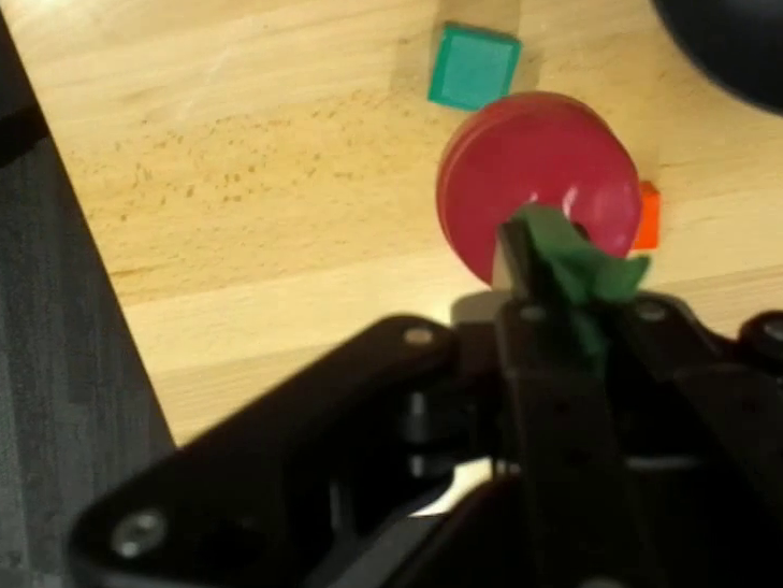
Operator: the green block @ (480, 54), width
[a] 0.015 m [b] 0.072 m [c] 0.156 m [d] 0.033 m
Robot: d
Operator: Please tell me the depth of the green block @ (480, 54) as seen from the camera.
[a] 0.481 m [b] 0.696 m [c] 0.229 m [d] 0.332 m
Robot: d
